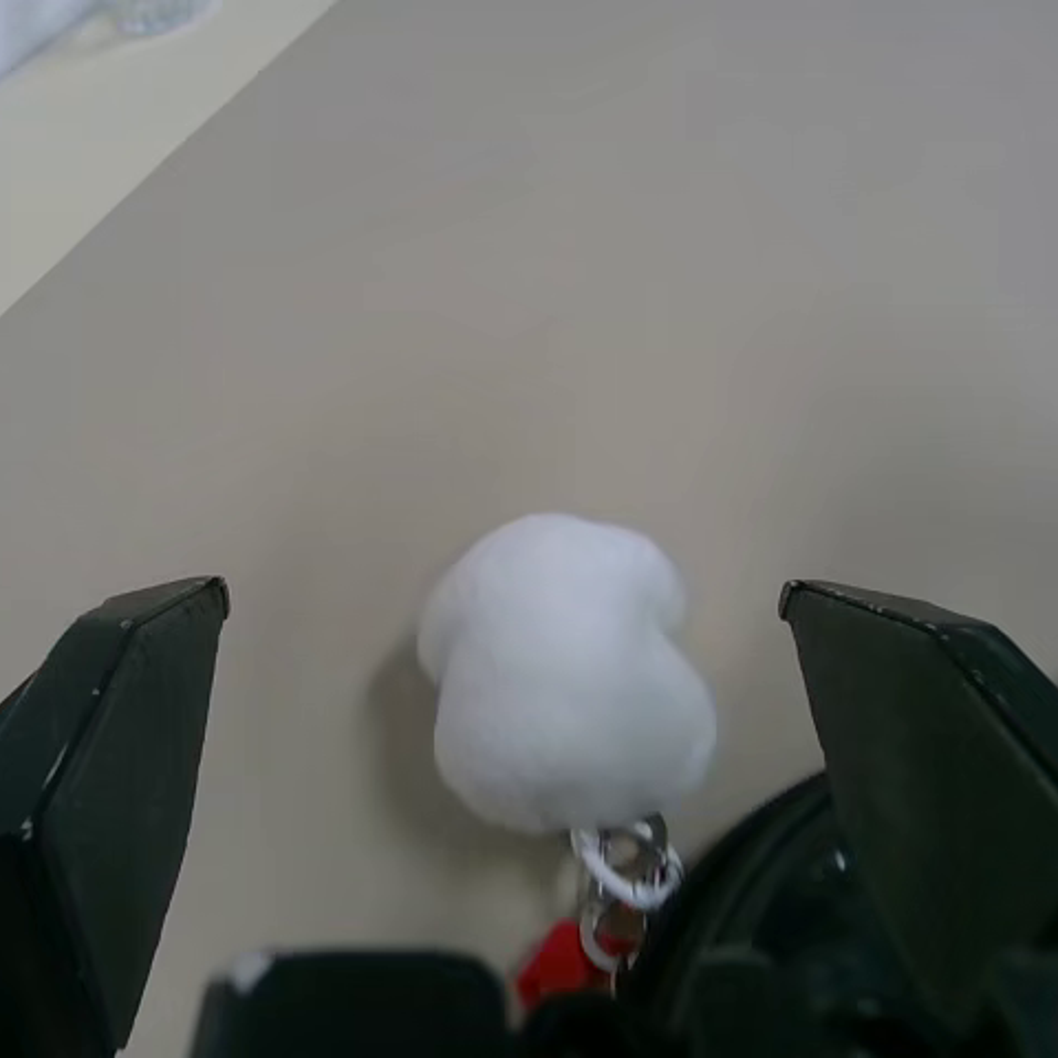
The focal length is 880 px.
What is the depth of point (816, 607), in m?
0.10
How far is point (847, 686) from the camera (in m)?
0.09
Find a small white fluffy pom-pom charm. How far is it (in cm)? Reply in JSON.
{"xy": [567, 702], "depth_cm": 15.7}
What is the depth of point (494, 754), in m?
0.16
